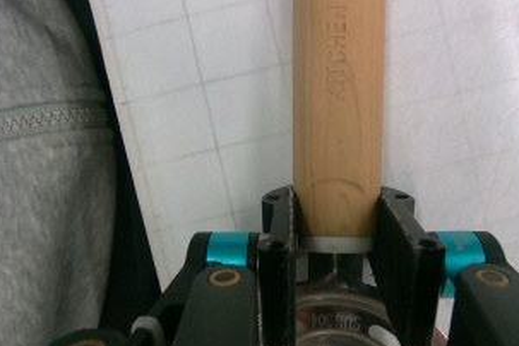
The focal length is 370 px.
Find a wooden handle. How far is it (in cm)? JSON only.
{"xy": [338, 23], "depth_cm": 8.2}
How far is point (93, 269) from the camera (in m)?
0.200
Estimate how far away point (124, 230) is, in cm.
20.8
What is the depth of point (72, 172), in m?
0.171
